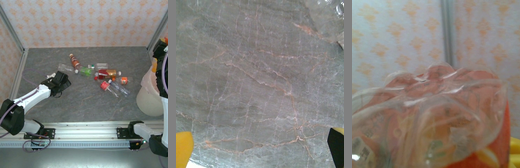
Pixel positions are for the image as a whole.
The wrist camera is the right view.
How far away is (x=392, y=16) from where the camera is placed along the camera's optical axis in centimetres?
48.9

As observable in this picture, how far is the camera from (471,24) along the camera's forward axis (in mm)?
437

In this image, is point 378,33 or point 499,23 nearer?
point 499,23

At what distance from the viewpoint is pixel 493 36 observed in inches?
14.26

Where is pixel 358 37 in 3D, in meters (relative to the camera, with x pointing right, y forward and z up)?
(-0.267, 0.481, 0.159)

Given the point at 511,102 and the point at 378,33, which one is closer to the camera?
the point at 511,102

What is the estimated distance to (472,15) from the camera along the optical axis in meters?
0.416

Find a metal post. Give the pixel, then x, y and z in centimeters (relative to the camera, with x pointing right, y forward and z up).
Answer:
(448, 31), at (5.0, 56.1, 21.6)

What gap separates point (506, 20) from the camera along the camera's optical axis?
31.2 cm

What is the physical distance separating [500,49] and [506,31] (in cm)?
4.9

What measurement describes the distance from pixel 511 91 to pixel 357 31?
0.522m

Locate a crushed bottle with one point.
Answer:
(434, 122)

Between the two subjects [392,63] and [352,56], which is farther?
[392,63]

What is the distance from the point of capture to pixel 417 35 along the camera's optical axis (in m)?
0.549

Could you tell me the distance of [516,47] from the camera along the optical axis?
306 mm

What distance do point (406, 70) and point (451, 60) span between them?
20.6 cm

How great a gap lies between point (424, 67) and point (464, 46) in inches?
7.99

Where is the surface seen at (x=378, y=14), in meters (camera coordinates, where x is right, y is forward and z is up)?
(-0.198, 0.471, 0.239)

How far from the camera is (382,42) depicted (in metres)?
0.513
